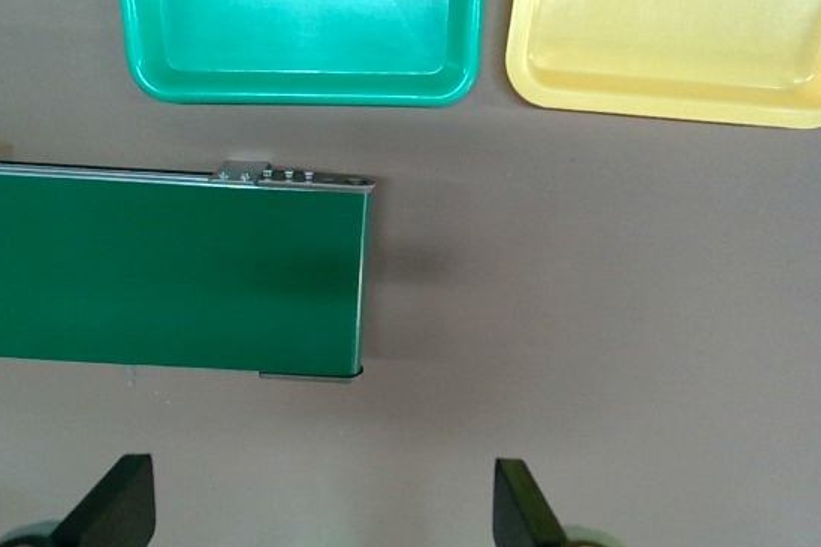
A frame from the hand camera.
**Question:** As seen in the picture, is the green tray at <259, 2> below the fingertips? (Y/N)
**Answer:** N

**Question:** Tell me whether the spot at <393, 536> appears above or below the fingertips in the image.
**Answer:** below

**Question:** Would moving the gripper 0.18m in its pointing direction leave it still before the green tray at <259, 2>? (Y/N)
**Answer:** Y

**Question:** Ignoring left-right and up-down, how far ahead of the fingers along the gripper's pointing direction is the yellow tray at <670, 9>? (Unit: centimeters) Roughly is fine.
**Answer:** about 28cm

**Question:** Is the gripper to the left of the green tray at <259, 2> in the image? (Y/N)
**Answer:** N

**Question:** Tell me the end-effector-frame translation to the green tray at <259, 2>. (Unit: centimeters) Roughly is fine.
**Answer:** left by 6cm, then up by 22cm, then forward by 28cm

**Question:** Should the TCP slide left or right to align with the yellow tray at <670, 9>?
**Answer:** right

